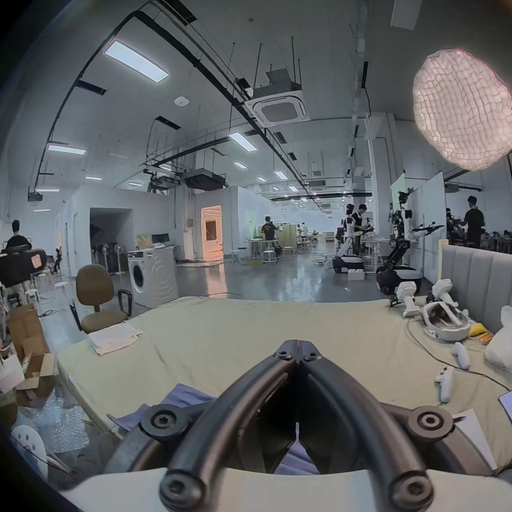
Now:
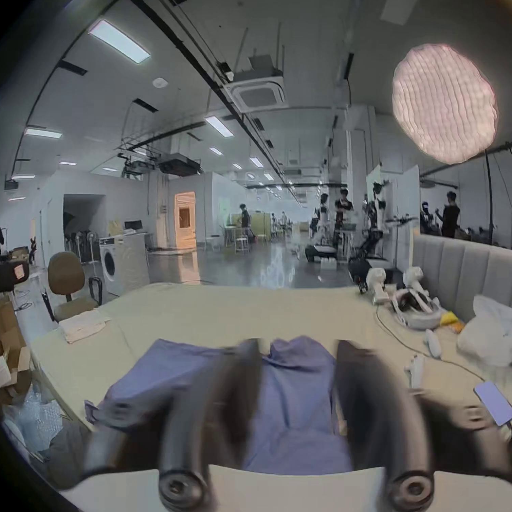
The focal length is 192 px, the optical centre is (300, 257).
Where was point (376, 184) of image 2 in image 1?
[401, 193]
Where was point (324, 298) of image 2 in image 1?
[355, 312]
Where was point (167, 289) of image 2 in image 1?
[198, 303]
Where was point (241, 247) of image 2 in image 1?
[268, 259]
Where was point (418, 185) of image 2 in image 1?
[443, 191]
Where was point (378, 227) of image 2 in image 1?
[405, 237]
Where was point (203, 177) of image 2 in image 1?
[229, 191]
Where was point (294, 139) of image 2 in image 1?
[317, 150]
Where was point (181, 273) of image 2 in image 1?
[208, 285]
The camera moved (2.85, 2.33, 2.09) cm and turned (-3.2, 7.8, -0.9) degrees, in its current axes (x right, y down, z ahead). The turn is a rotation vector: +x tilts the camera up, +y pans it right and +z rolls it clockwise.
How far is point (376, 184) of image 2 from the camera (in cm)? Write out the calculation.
Same point in image 1: (401, 193)
Lens distortion: too large to triangulate
Depth ≈ 268.3 cm
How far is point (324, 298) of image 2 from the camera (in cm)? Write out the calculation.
Same point in image 1: (355, 312)
Lens distortion: small
With the camera's turn undone = (355, 312) rotated by (3.2, -7.8, 0.9) degrees = (326, 300)
Shift in x = 326 - 324 = 2 px, too small to triangulate
Depth ≈ 106.7 cm
